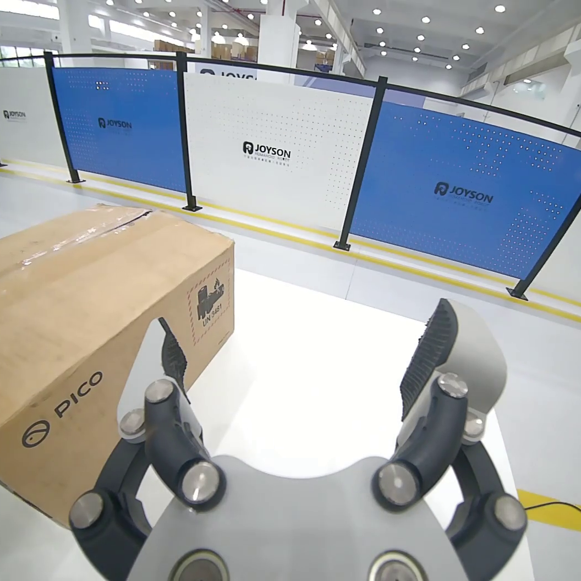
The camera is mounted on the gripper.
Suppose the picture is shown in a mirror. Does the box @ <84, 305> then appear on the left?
No
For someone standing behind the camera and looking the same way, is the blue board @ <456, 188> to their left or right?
Right
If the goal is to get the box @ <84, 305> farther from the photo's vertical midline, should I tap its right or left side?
Right
